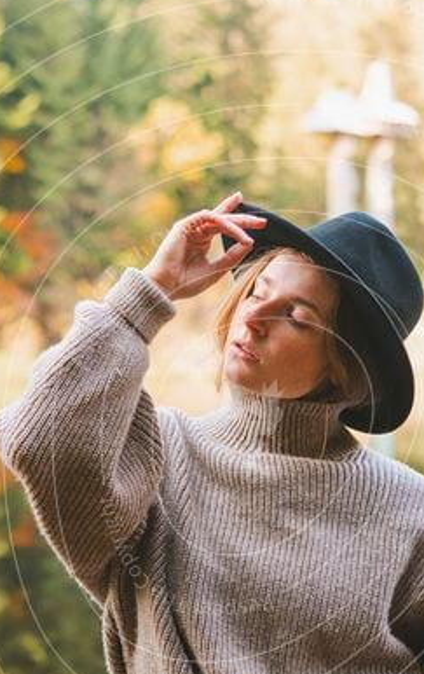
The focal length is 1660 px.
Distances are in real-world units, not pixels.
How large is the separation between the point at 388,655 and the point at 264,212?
0.43 m

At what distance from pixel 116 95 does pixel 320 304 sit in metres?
6.51

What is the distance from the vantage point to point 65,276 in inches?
267

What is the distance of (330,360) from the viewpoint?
156 cm

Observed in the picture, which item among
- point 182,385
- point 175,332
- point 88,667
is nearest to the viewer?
point 175,332

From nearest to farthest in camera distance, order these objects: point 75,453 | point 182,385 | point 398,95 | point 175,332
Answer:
point 75,453 < point 175,332 < point 182,385 < point 398,95

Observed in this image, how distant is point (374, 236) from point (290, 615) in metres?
0.37

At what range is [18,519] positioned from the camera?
9569 millimetres

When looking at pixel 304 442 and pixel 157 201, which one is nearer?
pixel 304 442

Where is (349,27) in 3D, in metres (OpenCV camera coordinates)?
(0.37, -0.83, 4.54)

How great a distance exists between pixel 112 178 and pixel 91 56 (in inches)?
145

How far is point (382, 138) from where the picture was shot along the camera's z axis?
134 inches

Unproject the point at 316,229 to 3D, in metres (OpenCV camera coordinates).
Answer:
(0.10, -0.10, 1.57)

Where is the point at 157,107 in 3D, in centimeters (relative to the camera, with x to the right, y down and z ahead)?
(-15, -63, 466)

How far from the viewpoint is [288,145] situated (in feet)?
23.5

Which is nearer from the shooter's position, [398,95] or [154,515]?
[154,515]

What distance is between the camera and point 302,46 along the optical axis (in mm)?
3778

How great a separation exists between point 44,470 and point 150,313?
0.16 m

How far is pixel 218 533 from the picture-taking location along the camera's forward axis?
152 cm

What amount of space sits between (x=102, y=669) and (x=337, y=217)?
4467 millimetres

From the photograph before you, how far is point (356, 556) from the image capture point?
1534 millimetres

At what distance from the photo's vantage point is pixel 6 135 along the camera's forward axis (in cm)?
899
